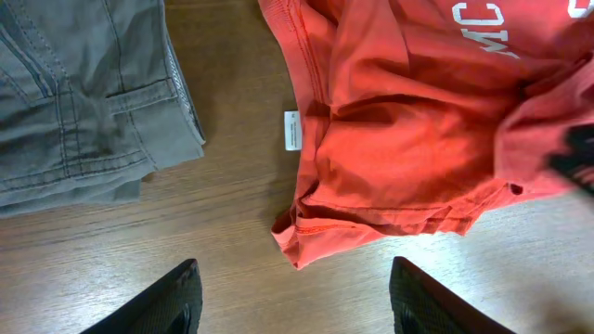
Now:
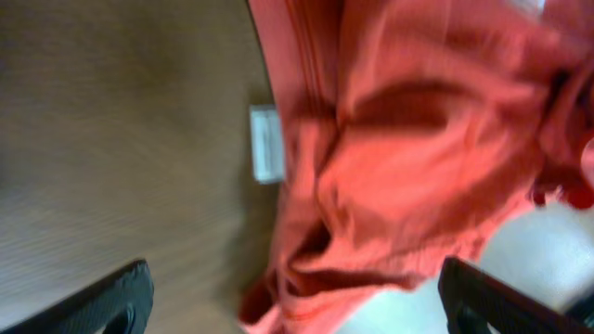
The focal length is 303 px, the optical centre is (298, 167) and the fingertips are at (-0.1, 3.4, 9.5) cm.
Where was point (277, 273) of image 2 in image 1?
[295, 206]
